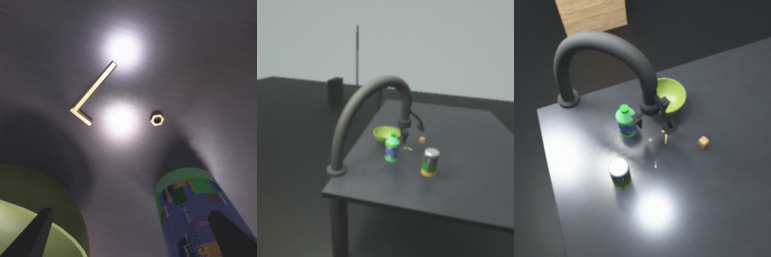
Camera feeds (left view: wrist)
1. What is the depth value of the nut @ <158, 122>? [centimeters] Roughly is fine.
15 cm
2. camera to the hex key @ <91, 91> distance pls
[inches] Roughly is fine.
5 in
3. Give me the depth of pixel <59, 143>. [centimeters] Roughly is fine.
16 cm
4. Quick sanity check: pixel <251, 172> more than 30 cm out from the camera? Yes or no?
No
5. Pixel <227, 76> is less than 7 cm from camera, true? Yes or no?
No
